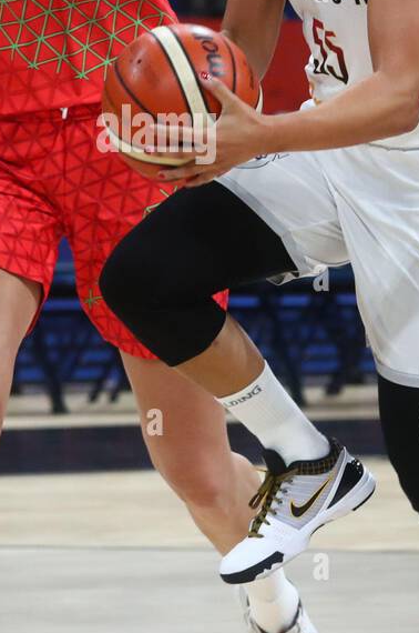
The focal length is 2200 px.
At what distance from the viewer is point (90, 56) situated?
4.05 meters

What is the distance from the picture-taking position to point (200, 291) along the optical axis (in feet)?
12.2

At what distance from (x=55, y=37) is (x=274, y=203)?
56 centimetres

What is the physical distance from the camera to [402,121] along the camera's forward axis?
11.3 ft

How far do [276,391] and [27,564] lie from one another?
2887 millimetres

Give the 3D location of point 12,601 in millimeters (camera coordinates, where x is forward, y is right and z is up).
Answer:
(5915, -526, -758)

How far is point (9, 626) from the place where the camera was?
551 cm

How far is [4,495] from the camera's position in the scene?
8.12 metres

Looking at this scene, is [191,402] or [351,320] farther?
[351,320]

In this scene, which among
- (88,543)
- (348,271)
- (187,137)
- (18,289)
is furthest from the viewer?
(348,271)

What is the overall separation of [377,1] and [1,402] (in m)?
0.94

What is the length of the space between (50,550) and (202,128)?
148 inches

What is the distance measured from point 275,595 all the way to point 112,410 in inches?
277

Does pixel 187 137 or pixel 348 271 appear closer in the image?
pixel 187 137

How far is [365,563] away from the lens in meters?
6.61

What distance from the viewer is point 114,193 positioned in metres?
4.05

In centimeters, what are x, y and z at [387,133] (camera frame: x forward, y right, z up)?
(343, 28, 28)

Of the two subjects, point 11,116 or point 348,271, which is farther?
point 348,271

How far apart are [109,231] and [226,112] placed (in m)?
0.80

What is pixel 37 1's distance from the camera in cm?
401

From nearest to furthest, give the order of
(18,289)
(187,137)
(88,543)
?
(187,137) < (18,289) < (88,543)

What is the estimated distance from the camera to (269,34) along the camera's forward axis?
3973 millimetres

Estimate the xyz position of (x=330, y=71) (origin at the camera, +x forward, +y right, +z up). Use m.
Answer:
(3.82, 0.21, 0.43)
